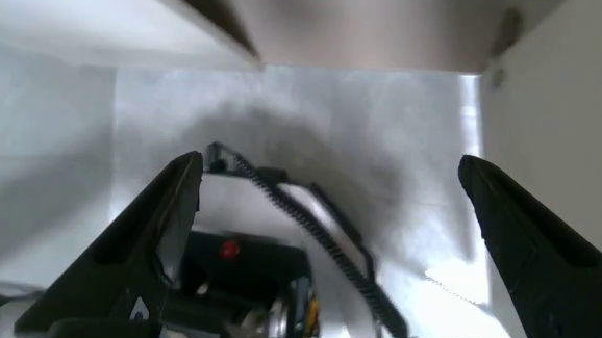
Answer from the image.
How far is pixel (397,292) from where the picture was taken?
about 73.0 cm
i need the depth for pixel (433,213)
about 70.1 cm
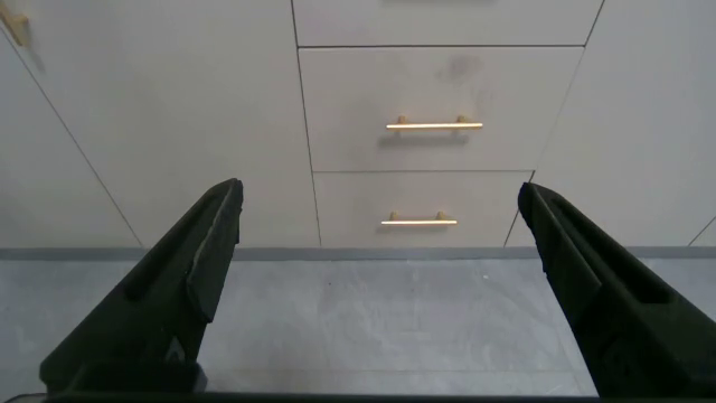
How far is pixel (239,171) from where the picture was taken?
about 68.9 cm
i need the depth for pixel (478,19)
about 50.5 cm
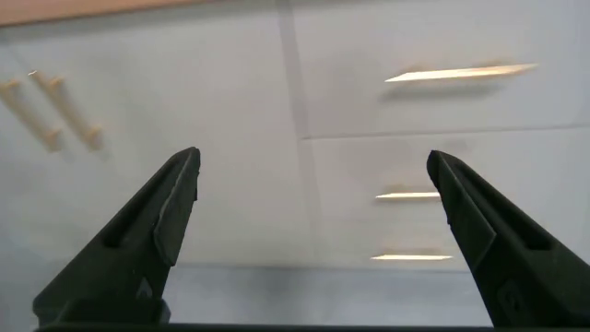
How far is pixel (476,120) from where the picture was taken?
about 45.9 cm
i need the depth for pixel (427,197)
about 56.6 cm
